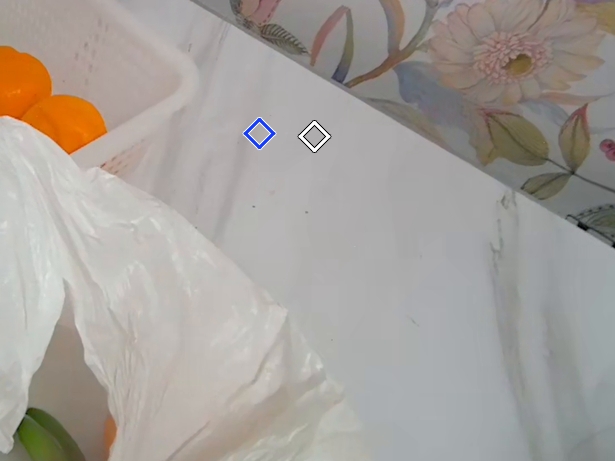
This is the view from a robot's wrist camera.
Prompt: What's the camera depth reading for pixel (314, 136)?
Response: Roughly 23.0 inches from the viewpoint.

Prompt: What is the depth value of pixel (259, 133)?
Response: Roughly 22.2 inches.

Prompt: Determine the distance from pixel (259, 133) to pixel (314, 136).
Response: Straight line: 2.2 inches.

